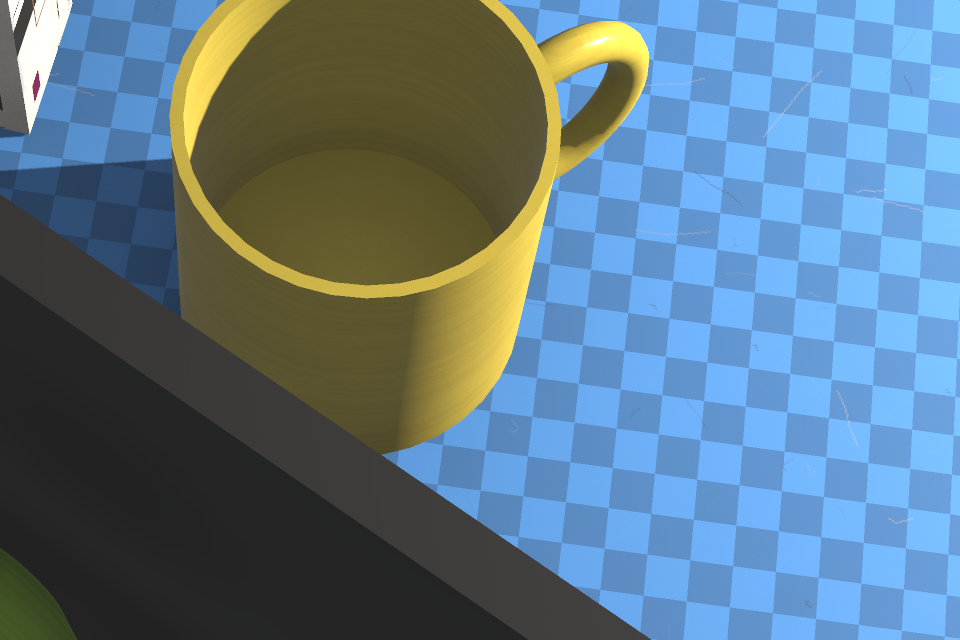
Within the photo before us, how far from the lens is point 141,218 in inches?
26.24

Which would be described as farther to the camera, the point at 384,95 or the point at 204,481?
the point at 384,95

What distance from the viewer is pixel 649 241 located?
67.5 cm

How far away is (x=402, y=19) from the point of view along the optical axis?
0.612 m

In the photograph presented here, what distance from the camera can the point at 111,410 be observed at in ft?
1.630

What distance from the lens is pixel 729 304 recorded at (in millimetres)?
670

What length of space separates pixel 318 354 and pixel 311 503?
0.124 m

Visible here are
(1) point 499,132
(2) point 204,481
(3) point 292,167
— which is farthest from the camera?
(3) point 292,167

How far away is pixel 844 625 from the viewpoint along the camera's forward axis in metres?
0.638

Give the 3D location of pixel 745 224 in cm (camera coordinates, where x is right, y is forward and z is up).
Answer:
(6.9, 68.0, 2.5)

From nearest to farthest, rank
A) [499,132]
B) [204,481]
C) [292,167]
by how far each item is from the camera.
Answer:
[204,481] < [499,132] < [292,167]

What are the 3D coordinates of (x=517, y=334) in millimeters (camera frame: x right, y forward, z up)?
(9, 662, -4)

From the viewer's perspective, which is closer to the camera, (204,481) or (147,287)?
(204,481)

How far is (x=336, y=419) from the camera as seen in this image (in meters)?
0.623

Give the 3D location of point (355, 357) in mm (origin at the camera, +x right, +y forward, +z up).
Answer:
(-28, 588, -8)

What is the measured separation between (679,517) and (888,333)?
2.97 inches

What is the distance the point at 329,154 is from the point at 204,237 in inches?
4.22

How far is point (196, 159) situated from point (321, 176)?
60 mm

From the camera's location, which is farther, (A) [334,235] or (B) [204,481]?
(A) [334,235]

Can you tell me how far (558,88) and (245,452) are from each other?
248mm

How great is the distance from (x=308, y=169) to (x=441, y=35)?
0.242 feet

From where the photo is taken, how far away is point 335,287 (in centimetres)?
55.8

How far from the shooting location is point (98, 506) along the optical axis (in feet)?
1.833
